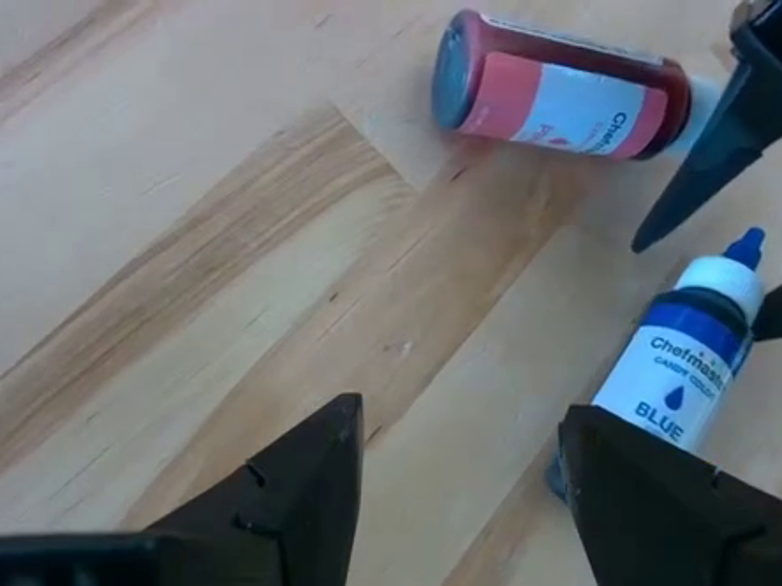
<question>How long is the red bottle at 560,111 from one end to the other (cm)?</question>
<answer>8.5</answer>
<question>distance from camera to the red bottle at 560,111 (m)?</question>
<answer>0.171</answer>
